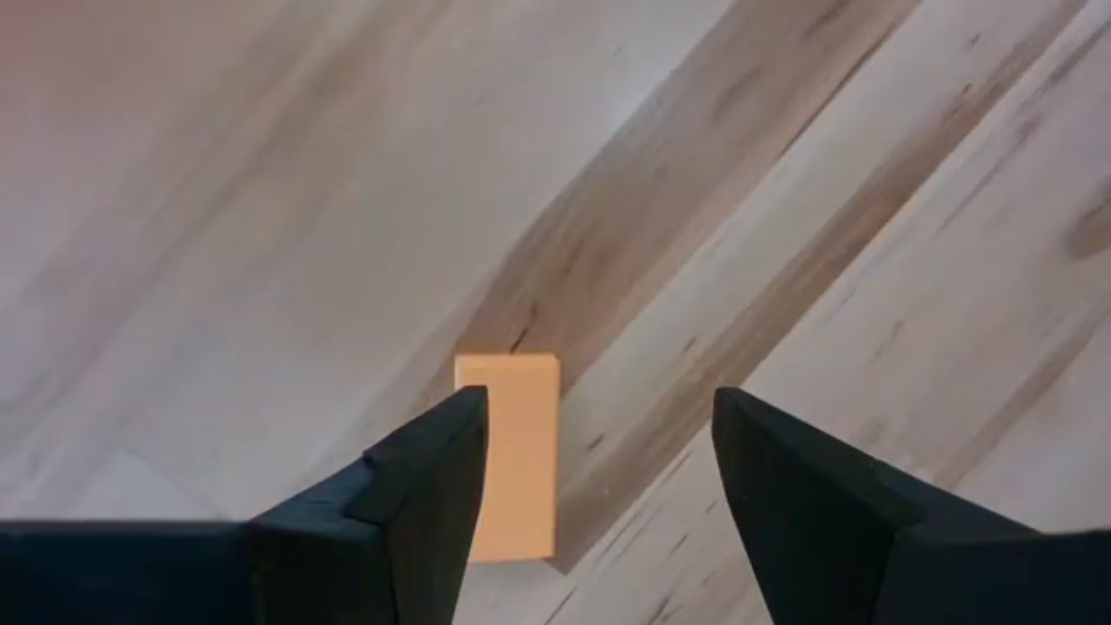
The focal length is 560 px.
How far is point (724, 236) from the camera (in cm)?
17.8
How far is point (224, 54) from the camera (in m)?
0.15
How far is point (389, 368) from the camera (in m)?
0.17
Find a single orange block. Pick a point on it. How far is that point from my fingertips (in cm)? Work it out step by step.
Where the fingertips would meet: at (611, 416), depth ≈ 11.0 cm
Single orange block: at (509, 455), depth ≈ 16.3 cm
Forward = object depth - fingertip depth = 16.3 - 11.0 = 5.3 cm
Right of the fingertips ≈ -2.5 cm
Down from the fingertips ≈ 2.1 cm
Straight-line distance = √(forward² + right² + down²) = √(5.3² + (-2.5)² + 2.1²) = 6.2 cm
